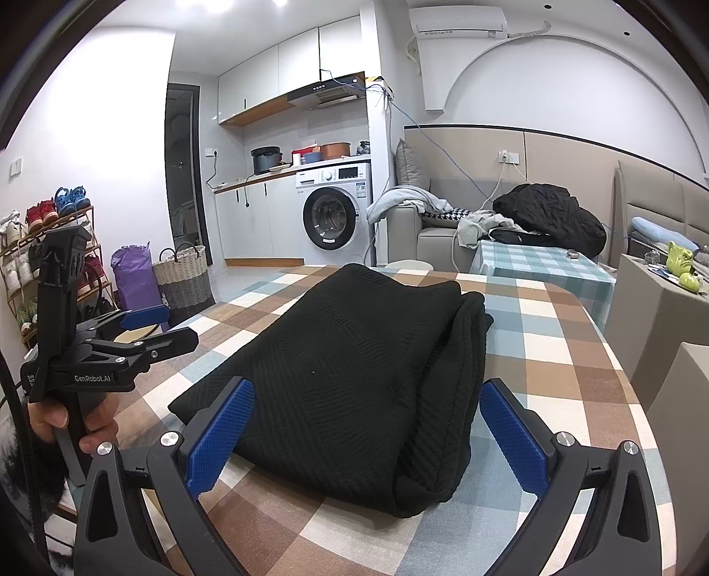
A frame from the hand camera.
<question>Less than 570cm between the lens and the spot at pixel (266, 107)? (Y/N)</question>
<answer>Y</answer>
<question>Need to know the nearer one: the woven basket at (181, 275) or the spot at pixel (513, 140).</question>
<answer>the woven basket at (181, 275)</answer>
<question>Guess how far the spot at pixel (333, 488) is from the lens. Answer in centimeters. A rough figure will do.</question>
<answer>about 14cm</answer>
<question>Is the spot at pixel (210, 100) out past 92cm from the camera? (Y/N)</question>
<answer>Y</answer>
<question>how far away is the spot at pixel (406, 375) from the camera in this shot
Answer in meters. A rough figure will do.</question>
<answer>about 0.24m</answer>
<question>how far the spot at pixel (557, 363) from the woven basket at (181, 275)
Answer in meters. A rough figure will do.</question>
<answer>about 1.66m</answer>
